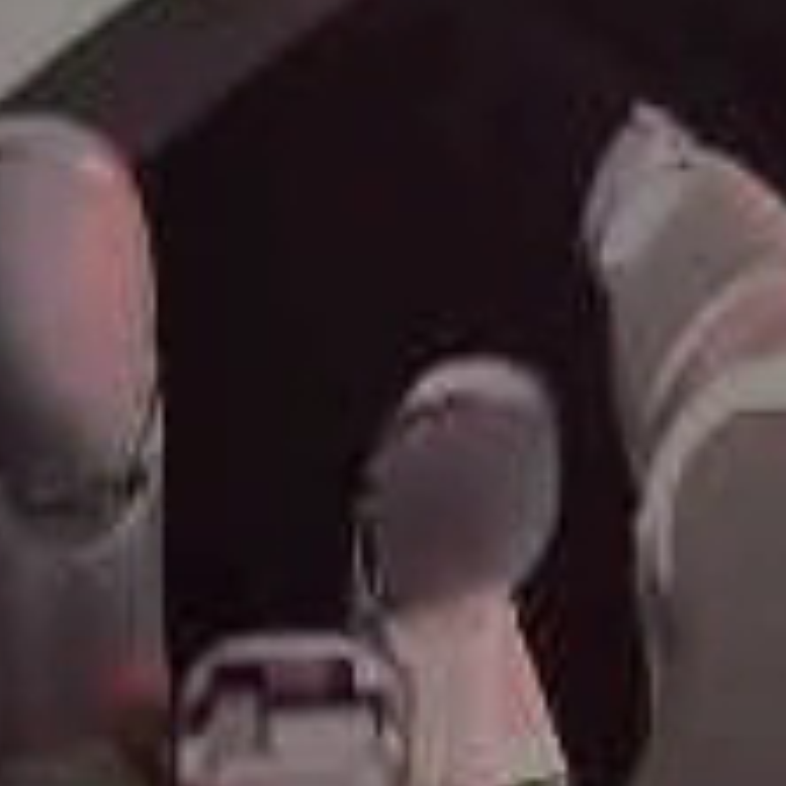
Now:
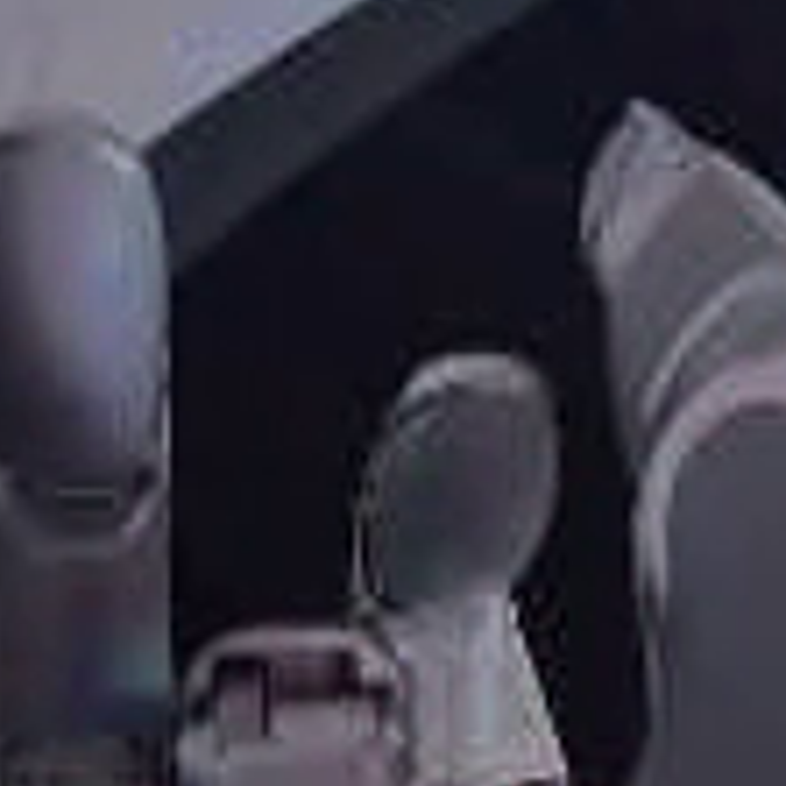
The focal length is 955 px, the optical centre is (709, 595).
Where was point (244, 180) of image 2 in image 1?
[268, 20]
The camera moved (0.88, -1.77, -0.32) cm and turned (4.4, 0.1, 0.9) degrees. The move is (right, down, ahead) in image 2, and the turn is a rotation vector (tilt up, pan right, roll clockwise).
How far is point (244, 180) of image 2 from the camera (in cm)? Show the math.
In image 1: (268, 20)
Lens distortion: too large to triangulate
Depth by eye ≈ 31.4 cm
